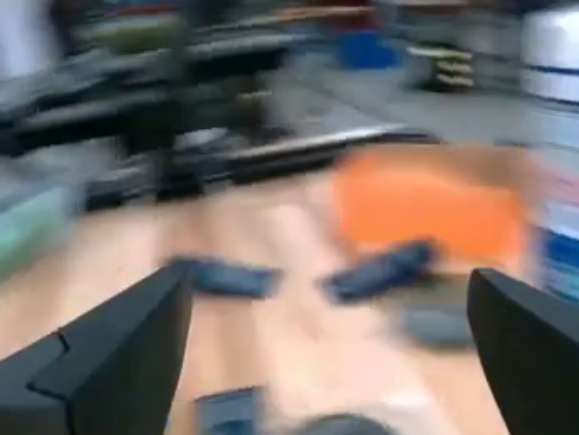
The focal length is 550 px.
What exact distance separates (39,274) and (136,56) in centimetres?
29.9

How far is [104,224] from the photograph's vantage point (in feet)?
2.266

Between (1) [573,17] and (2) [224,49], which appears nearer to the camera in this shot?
(1) [573,17]

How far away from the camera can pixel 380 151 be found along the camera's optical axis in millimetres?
627

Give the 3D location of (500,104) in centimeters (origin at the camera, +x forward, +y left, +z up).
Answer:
(463.7, -179.6, 95.9)

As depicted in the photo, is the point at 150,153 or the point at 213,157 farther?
the point at 213,157

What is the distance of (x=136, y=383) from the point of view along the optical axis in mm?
79

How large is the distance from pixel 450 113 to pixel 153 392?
15.563ft

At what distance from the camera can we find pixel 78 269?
0.580 metres

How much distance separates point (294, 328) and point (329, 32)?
500.7 cm

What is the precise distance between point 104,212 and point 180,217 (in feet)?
0.391

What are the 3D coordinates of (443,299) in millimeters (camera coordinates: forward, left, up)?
(435, -121, -64)

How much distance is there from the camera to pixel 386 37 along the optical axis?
5036 mm

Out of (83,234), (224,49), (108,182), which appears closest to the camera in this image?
(83,234)

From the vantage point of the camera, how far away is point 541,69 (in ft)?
1.190

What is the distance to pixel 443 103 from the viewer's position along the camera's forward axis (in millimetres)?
4882

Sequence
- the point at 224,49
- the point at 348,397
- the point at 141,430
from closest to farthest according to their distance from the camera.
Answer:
the point at 141,430 < the point at 348,397 < the point at 224,49

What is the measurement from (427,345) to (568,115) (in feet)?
0.597

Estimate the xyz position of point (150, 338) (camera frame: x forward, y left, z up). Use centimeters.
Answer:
(8.3, 2.1, -1.8)

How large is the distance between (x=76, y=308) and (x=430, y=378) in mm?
322

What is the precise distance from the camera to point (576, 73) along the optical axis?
334 mm

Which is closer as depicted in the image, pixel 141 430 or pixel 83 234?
pixel 141 430

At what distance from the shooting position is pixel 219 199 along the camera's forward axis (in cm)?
73.1
